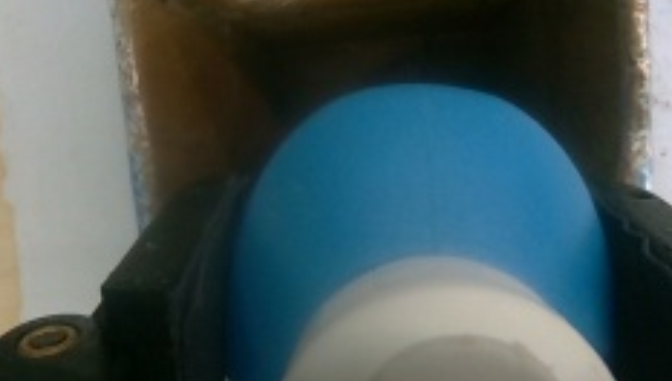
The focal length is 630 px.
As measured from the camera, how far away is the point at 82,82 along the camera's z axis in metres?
0.30

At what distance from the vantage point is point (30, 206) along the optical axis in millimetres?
309

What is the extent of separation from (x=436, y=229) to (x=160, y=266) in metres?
0.03

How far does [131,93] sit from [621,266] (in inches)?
3.81

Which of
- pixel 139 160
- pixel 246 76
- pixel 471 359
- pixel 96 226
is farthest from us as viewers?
pixel 96 226

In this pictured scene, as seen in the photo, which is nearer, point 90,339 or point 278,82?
point 90,339

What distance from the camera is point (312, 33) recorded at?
0.24 meters

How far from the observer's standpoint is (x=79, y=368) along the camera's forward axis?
2.57 inches

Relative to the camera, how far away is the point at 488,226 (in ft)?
0.26

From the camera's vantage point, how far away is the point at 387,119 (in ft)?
0.29

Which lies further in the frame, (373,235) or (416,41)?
(416,41)

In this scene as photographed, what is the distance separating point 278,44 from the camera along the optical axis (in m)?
0.26

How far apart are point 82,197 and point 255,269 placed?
249 mm

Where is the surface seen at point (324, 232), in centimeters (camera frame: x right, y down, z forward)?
(-0.1, 0.5, 8.0)

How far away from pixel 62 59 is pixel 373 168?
0.27 meters

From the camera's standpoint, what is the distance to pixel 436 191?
0.08m

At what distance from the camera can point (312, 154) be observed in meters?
0.09

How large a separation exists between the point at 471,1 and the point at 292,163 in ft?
0.44

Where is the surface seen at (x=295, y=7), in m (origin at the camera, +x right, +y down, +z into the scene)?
(-0.012, -0.057, 0.193)

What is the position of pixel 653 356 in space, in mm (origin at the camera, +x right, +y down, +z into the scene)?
(40, 21, 78)

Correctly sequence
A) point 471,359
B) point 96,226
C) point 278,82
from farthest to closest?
point 96,226 > point 278,82 > point 471,359

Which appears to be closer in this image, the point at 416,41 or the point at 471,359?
the point at 471,359

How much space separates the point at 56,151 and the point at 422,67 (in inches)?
7.10
